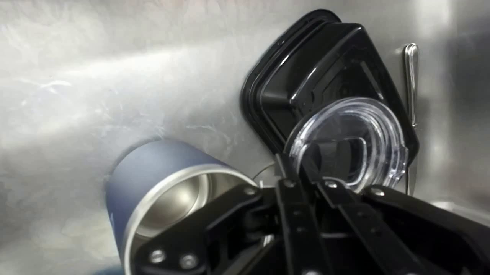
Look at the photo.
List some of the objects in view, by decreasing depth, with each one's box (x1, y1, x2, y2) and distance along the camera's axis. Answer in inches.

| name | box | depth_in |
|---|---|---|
| silver knife | [403, 43, 419, 196] | 13.9 |
| black plastic container | [242, 10, 419, 165] | 9.6 |

